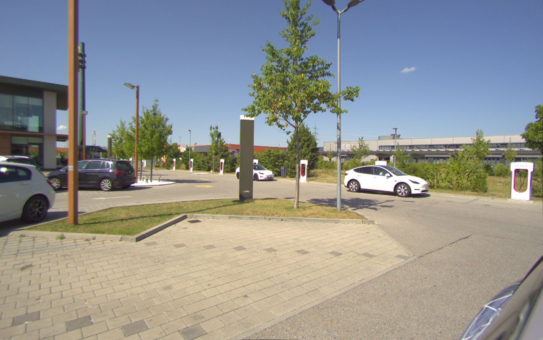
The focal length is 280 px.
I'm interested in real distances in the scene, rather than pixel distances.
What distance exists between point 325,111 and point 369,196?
7363 millimetres

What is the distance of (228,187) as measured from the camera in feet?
53.8

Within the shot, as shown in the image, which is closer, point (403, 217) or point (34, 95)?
point (403, 217)

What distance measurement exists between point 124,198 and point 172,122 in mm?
8517

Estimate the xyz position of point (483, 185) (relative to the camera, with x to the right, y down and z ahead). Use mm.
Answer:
(12372, 1026, 16120)

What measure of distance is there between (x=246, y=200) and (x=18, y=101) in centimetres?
3428

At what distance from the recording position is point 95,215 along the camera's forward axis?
7369 millimetres

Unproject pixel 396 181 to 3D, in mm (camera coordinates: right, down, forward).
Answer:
(6862, 761, 14969)

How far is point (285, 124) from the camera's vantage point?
880 cm

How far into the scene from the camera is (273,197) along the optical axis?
37.6 feet

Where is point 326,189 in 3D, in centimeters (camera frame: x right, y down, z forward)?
(366, 137, 1764)

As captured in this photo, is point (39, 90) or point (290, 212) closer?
point (290, 212)

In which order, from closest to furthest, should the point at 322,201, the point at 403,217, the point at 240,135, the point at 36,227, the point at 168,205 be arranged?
the point at 36,227 → the point at 403,217 → the point at 168,205 → the point at 240,135 → the point at 322,201

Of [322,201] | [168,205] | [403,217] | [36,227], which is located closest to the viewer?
[36,227]

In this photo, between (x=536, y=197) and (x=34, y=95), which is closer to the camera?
(x=536, y=197)

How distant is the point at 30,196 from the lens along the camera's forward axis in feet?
21.9

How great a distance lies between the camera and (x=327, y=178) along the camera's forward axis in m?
26.6

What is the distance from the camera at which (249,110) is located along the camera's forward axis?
28.0ft

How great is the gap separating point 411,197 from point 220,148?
37457 millimetres

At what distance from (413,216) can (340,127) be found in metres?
3.34

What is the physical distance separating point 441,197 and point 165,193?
44.9ft

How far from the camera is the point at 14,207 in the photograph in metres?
6.20

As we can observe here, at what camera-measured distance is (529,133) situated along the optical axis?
1702 cm
